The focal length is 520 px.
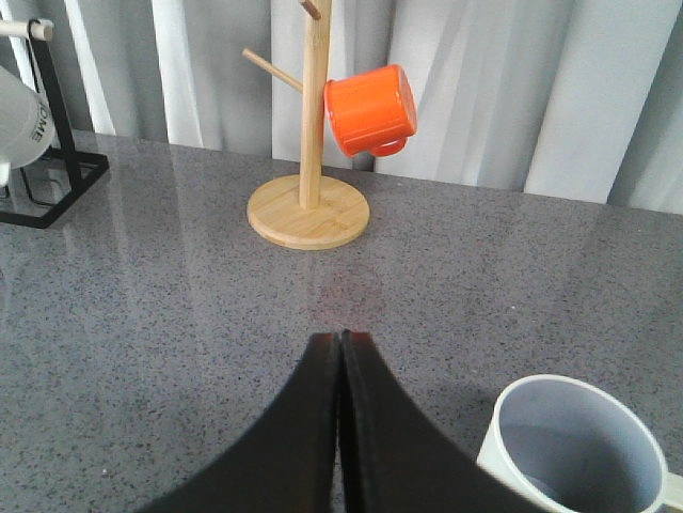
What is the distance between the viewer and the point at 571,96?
562mm

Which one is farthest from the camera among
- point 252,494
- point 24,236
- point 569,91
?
point 569,91

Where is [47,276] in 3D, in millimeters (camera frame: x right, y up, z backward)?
(-257, -29, -470)

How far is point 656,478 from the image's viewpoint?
0.252 meters

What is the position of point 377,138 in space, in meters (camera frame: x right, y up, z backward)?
(0.036, 0.097, -0.483)

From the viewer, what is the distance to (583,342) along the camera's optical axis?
0.451 metres

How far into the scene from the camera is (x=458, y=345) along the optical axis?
1.433 ft

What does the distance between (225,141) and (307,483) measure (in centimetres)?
66.4

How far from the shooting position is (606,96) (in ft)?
1.793

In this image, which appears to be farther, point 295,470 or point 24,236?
point 24,236

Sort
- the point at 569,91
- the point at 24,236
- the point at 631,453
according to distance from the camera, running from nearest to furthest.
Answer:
the point at 631,453, the point at 24,236, the point at 569,91

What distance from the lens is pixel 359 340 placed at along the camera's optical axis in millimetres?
109

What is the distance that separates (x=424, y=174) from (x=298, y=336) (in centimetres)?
30.1

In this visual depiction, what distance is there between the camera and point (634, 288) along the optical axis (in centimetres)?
51.3

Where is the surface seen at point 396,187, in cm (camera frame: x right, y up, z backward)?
(7.0, 6.8, -63.2)

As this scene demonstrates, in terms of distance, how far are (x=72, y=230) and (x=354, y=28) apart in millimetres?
357

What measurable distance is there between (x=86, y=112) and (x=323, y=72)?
1.227 feet

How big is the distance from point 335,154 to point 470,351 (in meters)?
0.317

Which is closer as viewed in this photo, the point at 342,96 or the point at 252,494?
the point at 252,494

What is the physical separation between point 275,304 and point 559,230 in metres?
0.330

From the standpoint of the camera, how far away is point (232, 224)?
0.552 metres

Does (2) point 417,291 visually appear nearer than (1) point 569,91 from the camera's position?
Yes

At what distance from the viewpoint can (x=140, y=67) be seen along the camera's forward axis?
0.656m
